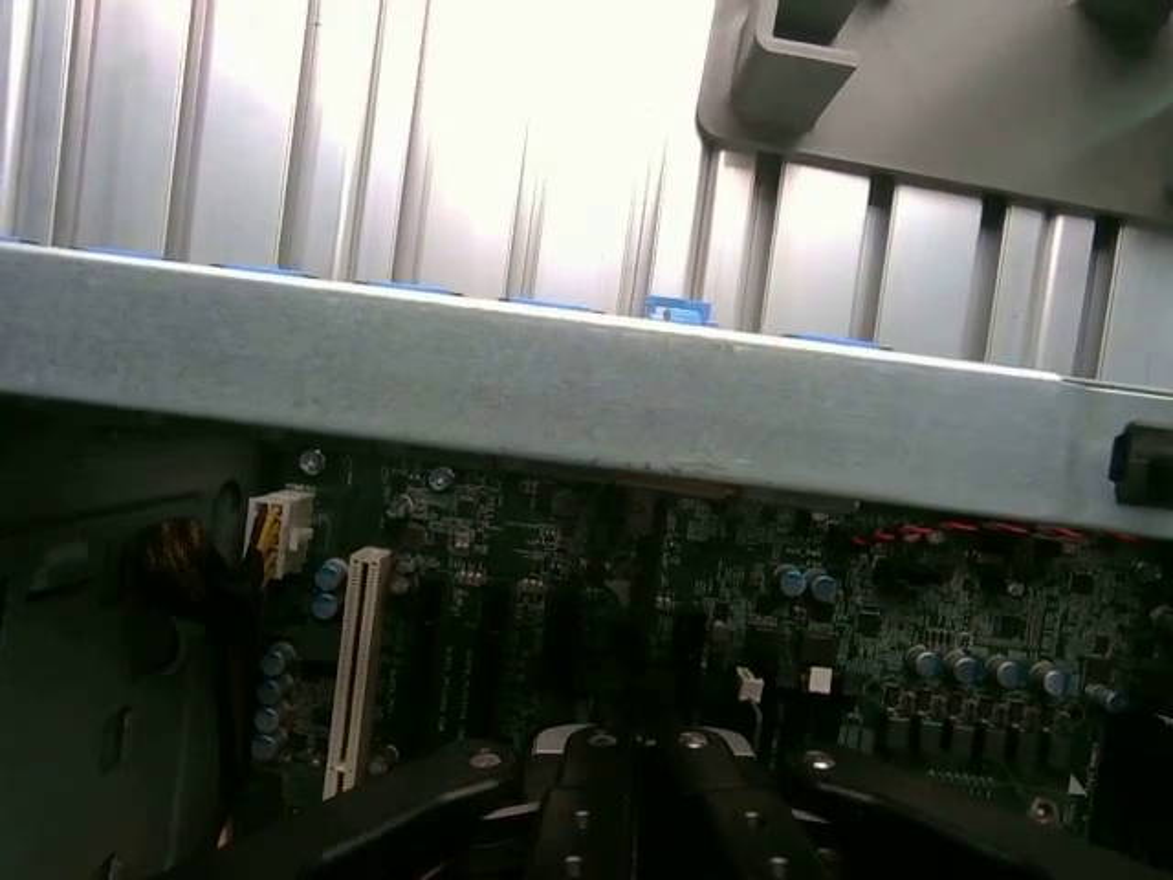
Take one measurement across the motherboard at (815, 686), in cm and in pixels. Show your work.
True size ≈ 27.6 cm
Opposite edges: (265, 635), (1114, 714)
Size in pixels = √((1114 − 265)² + (714 − 635)²) = 853 px
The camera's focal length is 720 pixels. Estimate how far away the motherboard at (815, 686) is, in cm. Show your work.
Depth = focal length × true size / size in pixels = 720 × 27.6 / 853 = 23.3 cm
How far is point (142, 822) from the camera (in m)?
0.19
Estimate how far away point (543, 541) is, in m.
0.23
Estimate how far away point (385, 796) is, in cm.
8.8
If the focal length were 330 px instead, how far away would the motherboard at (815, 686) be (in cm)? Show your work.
Depth = focal length × true size / size in pixels = 330 × 27.6 / 853 = 10.7 cm
